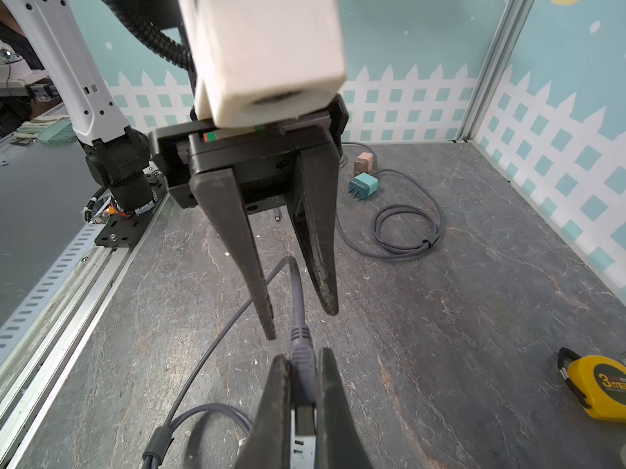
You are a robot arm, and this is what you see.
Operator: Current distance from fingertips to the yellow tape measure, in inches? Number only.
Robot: 14
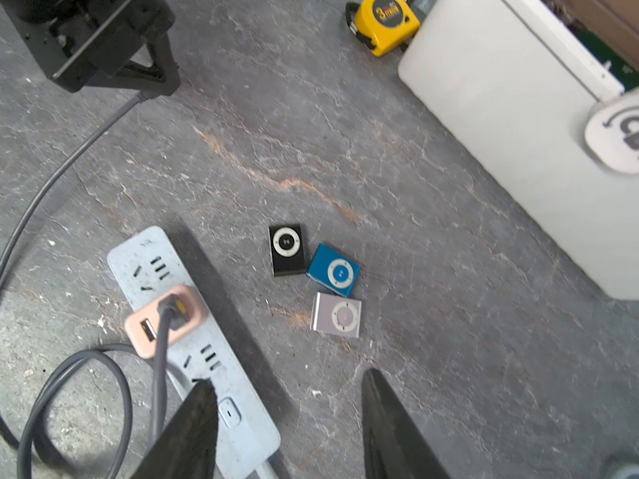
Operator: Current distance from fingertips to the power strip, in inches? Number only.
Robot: 7
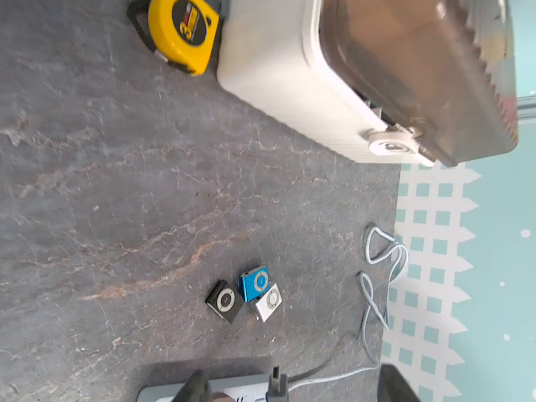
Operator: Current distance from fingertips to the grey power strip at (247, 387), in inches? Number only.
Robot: 11
